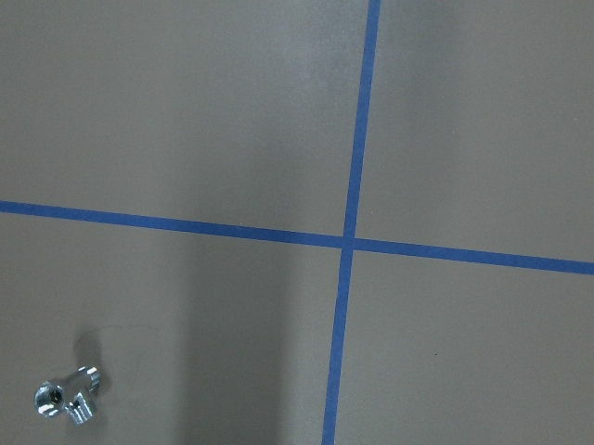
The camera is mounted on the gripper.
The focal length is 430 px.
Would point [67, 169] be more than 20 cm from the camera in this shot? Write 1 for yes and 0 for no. 1
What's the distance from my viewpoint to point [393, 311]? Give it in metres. 0.362 m
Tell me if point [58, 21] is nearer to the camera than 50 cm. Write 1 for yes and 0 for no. 1
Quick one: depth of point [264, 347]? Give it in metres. 0.367 m
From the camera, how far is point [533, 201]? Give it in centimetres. 35.9 cm
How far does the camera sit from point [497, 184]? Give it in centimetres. 36.1 cm
